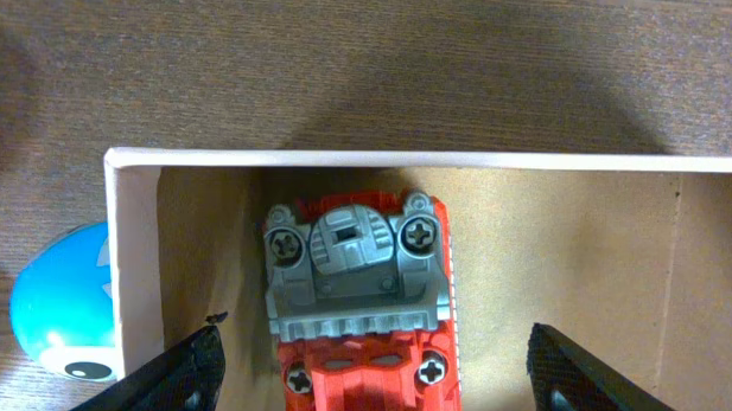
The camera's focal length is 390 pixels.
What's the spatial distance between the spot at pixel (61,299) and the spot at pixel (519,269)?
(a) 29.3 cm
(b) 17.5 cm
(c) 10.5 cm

b

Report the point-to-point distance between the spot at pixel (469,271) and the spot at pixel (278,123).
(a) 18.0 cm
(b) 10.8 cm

b

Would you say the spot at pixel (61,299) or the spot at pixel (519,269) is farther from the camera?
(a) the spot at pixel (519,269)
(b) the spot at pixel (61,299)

a

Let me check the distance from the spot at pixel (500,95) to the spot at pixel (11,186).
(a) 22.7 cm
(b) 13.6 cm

a

